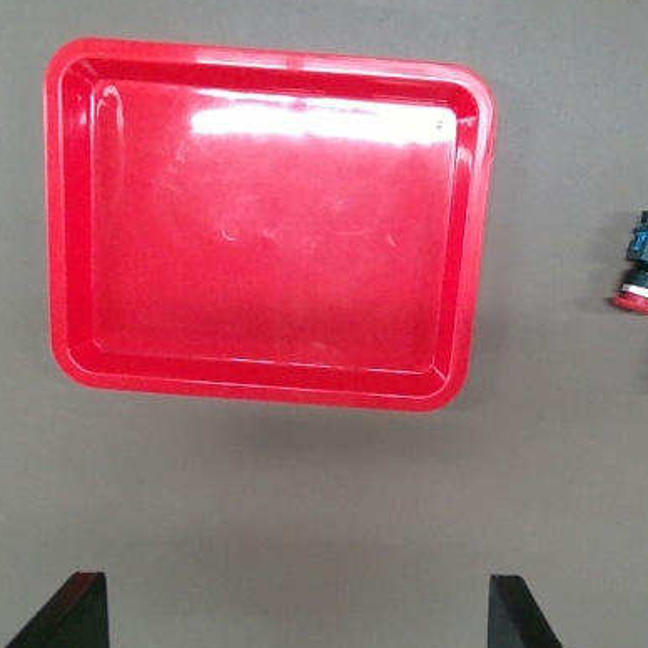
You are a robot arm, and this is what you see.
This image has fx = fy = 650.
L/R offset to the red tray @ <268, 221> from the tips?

left: 4.8 centimetres

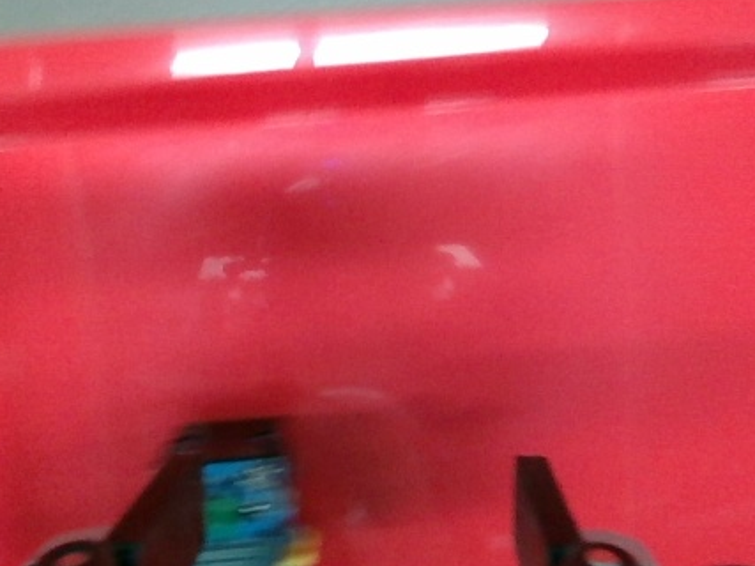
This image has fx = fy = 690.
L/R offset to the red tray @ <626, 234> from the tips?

right: 8.1 centimetres

